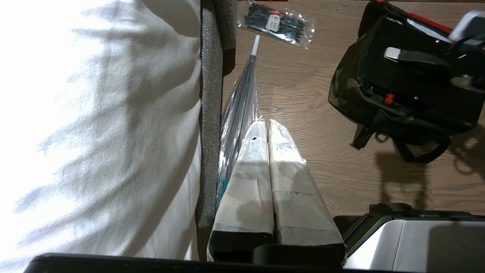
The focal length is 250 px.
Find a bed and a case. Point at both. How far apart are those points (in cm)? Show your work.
Bed: pixel (95, 125), depth ≈ 14.9 cm
Case: pixel (416, 80), depth ≈ 55.4 cm
Offset in the image plane ≈ 51.0 cm
Depth offset = 55.4 - 14.9 = 40.5 cm
Total distance = √(offset in the image plane² + depth offset²) = √(51.0² + 40.5²) = 65.1 cm
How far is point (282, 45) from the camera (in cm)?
74.9
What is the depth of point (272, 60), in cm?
74.3
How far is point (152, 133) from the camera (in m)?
0.210
